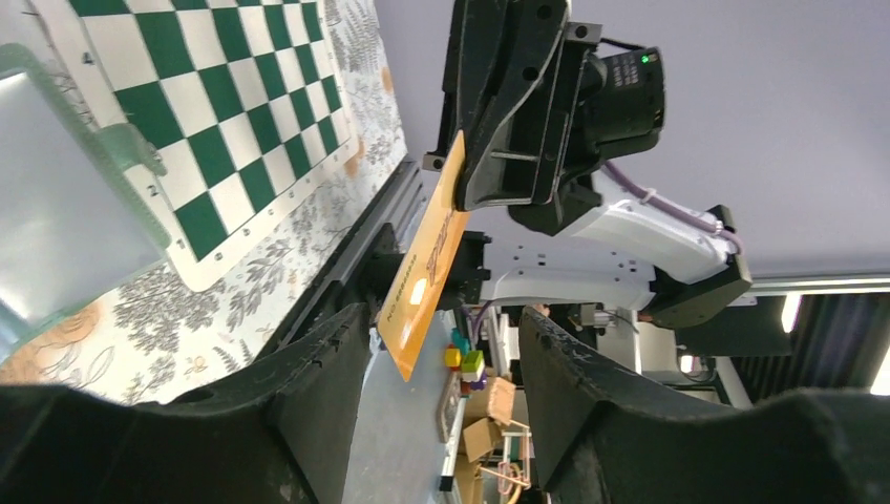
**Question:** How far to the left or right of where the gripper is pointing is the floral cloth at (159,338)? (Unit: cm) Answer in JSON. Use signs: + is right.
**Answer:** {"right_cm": -17.2}

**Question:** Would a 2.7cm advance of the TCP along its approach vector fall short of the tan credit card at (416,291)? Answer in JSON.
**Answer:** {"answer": false}

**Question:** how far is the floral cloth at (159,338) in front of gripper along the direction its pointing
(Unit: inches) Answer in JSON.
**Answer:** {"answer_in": 2.1}

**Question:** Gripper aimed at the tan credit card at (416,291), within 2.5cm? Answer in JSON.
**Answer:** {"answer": true}

